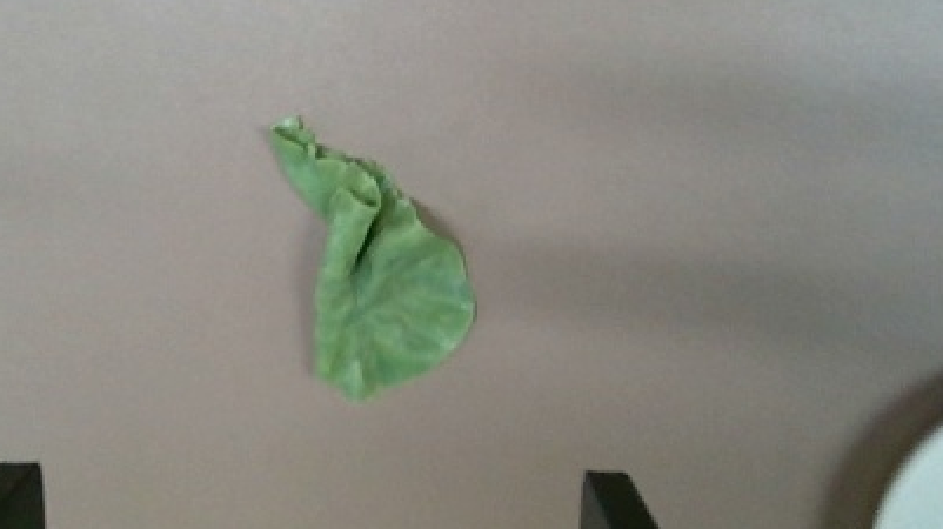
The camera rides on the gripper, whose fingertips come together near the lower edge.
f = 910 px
1. Is the green wrinkled lettuce leaf on the gripper's right or left side?
right
2. how far do I still have to push forward to be even with the green wrinkled lettuce leaf
[mm] Roughly is fine. Digits only.
288
